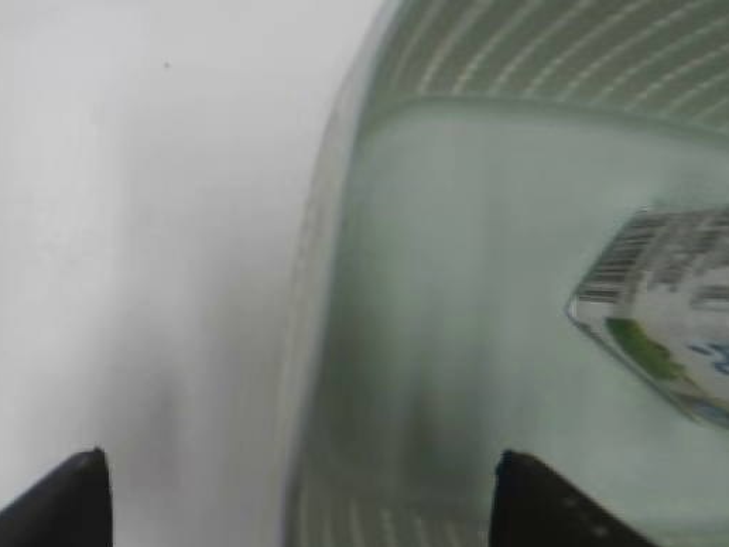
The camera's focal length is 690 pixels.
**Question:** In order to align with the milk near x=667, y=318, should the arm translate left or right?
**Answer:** Right

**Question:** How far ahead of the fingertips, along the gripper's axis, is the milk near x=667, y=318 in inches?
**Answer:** ~2.5 inches

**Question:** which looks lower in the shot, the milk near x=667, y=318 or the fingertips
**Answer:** The fingertips

